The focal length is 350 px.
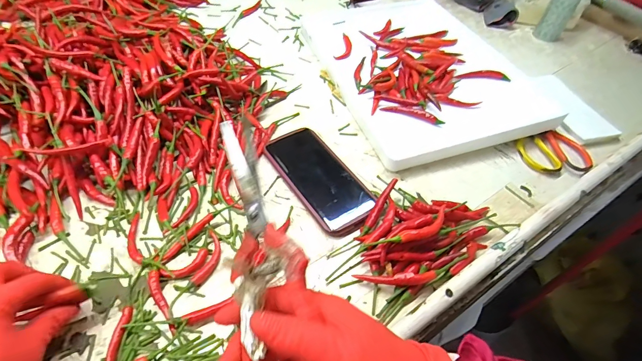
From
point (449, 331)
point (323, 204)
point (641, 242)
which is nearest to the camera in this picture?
point (323, 204)

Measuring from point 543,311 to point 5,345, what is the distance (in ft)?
4.59

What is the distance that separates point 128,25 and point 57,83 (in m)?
0.19

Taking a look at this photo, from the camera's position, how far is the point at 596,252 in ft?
3.74

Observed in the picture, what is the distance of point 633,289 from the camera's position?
1117 mm

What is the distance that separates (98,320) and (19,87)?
1.104 ft

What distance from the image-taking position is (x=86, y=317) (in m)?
0.34

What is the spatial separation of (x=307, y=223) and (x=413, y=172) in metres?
0.18

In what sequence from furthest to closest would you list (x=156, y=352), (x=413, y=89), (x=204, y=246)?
1. (x=413, y=89)
2. (x=204, y=246)
3. (x=156, y=352)

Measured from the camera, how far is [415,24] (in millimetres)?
754

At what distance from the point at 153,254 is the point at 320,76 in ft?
1.34

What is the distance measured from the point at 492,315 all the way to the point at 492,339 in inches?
6.61

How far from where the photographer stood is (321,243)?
0.41 m

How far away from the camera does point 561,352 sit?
3.921 ft

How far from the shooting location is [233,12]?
79.1 centimetres

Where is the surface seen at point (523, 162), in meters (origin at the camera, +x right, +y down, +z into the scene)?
(0.299, -0.027, 0.526)

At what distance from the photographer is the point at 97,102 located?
473 mm

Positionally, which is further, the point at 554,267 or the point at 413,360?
the point at 554,267

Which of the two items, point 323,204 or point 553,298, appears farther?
point 553,298

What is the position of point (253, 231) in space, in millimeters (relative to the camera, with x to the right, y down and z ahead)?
(-47, 35, 246)

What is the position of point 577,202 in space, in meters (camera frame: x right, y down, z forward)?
(0.349, 0.029, 0.481)

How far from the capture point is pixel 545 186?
49.5 centimetres

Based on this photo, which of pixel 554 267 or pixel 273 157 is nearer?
pixel 273 157
